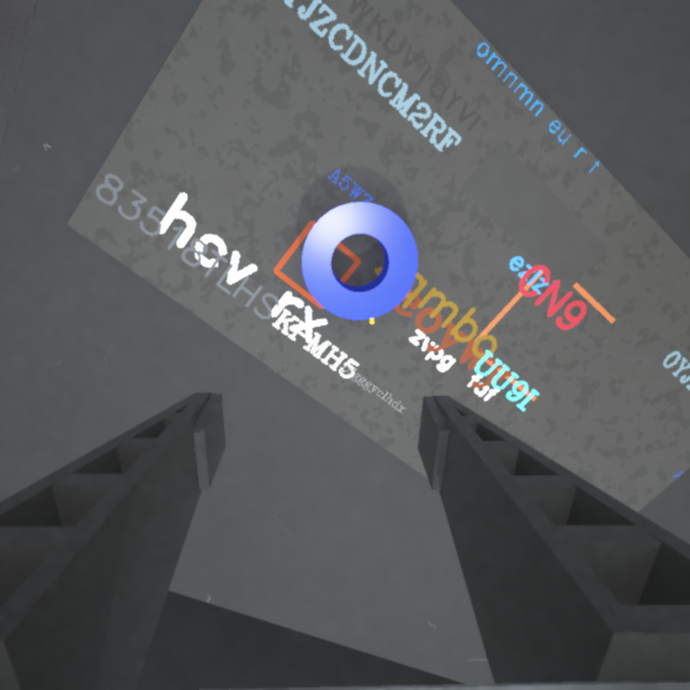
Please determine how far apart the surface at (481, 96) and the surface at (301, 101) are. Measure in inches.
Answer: 3.8
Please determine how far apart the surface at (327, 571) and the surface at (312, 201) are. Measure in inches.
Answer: 10.5
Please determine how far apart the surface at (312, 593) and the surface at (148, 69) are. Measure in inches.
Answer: 14.2
